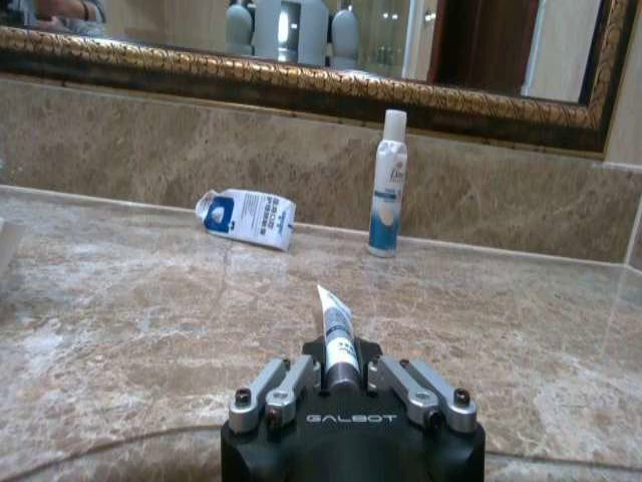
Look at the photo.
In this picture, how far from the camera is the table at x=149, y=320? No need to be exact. Roughly 0.24 meters
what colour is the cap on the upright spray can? white
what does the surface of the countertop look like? it has a mottled, marble-like pattern with pale veins running through it.
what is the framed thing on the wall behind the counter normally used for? it's a mirror, used for looking at your reflection.
